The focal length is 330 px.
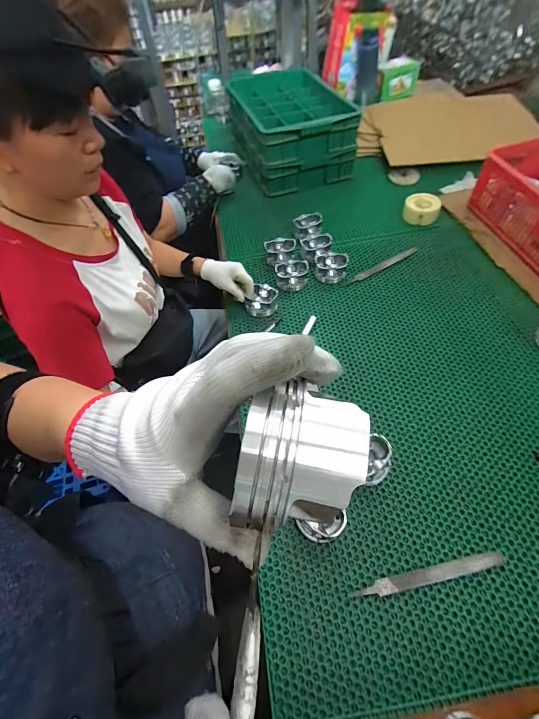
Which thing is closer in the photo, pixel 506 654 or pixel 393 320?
pixel 506 654

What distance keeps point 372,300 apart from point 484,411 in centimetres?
34.7

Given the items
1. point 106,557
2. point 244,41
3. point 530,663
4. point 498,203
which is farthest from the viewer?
point 244,41

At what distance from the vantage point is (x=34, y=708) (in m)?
0.140

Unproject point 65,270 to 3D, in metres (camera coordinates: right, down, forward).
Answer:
(-0.321, -0.140, 0.520)

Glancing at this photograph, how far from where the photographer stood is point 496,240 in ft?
2.934

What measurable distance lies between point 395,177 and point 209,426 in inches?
47.12

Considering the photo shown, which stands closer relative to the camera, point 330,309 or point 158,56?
point 330,309

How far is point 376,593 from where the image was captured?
1.589 feet

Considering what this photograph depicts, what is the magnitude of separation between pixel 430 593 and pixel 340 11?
1704 millimetres

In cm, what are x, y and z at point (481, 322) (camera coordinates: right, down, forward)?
(48.1, -8.4, 75.1)

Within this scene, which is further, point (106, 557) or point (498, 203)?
point (498, 203)

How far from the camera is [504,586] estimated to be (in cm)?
48.2

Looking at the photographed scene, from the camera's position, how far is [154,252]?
32.80 inches

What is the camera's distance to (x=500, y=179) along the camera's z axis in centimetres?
85.5

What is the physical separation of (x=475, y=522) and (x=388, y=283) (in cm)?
55.2

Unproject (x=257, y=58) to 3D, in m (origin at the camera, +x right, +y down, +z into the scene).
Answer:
(-0.074, -1.811, 1.992)

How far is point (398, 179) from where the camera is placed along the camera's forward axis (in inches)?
42.54

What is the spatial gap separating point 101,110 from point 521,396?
3.997ft

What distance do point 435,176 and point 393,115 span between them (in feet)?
1.392

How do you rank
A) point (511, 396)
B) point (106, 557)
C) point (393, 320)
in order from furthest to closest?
1. point (393, 320)
2. point (511, 396)
3. point (106, 557)

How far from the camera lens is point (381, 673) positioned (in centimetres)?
44.0

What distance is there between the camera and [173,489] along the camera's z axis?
0.172 meters
